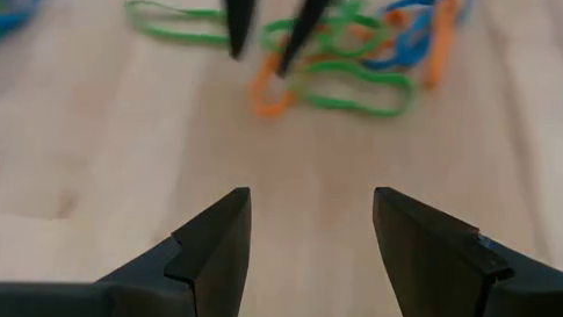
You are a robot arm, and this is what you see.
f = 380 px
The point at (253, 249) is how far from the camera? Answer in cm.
18.4 centimeters.

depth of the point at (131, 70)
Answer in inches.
8.9 inches.

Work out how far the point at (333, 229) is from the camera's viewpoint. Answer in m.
0.189 meters.

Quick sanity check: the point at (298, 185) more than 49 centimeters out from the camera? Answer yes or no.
No.

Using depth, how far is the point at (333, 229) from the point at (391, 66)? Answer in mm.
114 millimeters.

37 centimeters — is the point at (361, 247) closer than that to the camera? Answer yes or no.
Yes.

